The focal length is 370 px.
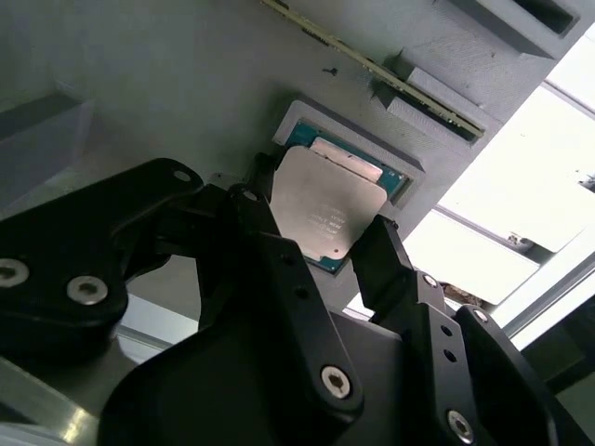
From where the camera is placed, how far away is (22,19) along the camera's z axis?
0.420 ft

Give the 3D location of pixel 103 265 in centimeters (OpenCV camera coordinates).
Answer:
(-3.5, 0.8, 6.7)

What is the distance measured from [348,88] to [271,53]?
0.030 metres

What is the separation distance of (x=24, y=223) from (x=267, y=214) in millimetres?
58

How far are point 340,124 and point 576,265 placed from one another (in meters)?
0.142

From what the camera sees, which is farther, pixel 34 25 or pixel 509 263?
pixel 509 263

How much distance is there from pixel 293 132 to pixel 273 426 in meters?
0.097

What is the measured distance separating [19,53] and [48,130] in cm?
3.6

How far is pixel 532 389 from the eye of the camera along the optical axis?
0.288 feet

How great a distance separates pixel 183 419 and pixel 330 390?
0.023m

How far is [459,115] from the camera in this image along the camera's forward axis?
0.387ft

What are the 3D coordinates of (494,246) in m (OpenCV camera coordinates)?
(0.095, 0.013, 0.175)

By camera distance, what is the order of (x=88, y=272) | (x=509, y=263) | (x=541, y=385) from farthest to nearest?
(x=509, y=263) → (x=541, y=385) → (x=88, y=272)

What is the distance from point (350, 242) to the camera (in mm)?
153

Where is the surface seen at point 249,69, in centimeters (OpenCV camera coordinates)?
(-1.7, -5.5, 13.3)

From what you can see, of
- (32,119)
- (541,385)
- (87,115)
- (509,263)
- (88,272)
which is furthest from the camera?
(509,263)

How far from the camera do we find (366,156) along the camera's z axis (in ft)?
0.447

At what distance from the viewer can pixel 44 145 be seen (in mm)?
126

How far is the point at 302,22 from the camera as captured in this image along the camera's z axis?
0.103 m

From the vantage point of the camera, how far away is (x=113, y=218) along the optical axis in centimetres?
7.9

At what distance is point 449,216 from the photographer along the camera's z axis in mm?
168

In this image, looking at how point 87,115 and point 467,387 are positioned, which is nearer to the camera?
point 467,387

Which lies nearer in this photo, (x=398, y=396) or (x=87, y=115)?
(x=398, y=396)
